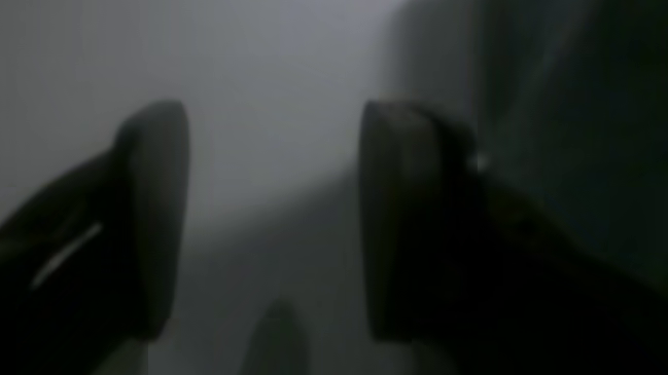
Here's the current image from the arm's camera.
Is the surface at (13, 85) nearer the camera than the surface at (418, 33), or is it the reverse?
The surface at (13, 85).

How far is the surface at (243, 185) away from the surface at (476, 88)?
0.073 meters.

Work out how far the surface at (418, 33) is from the surface at (13, 85).
0.113 meters.

How far is the surface at (142, 40) located from the surface at (383, 75)?
0.068 meters.

From the camera, how far is the surface at (142, 40)?
0.148 meters.

